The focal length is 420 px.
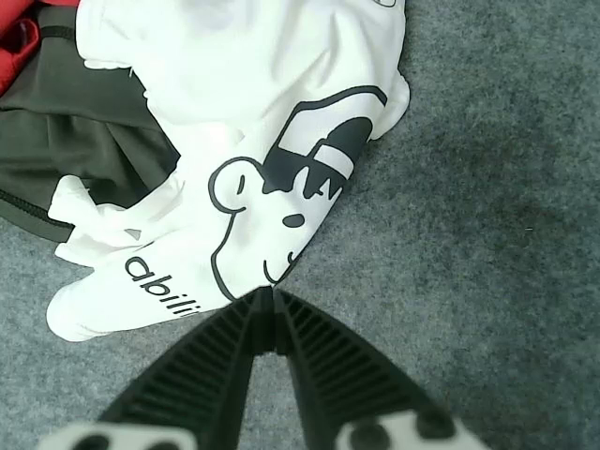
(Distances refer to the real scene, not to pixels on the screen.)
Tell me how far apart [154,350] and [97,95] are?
0.153 m

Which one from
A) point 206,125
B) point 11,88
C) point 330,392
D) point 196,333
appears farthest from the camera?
point 11,88

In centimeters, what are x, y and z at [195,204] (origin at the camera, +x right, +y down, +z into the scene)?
(-4.7, -1.0, 19.5)

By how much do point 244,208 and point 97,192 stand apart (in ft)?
0.295

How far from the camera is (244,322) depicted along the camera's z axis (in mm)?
113

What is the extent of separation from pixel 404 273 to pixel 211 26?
16.7 cm

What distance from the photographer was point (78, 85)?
0.215 meters

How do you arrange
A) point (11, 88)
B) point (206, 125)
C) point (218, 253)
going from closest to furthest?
point (206, 125) → point (218, 253) → point (11, 88)

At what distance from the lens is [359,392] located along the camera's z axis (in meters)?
0.087

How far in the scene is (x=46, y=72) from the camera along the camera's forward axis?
22.2 cm

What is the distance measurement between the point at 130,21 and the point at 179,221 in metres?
0.088

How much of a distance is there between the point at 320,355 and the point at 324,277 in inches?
6.12

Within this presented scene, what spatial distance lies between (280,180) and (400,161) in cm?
9.0

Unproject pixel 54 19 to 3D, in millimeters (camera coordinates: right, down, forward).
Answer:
(-127, -108, 220)

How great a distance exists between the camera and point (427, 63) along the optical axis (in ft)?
0.810

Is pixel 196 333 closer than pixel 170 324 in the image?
Yes

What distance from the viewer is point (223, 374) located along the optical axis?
0.094m

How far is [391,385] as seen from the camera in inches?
3.48

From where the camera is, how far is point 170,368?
0.095 meters

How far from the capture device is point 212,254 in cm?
20.2

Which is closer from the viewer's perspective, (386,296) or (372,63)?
(372,63)

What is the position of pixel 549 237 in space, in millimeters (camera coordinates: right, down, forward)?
(144, 7, 244)
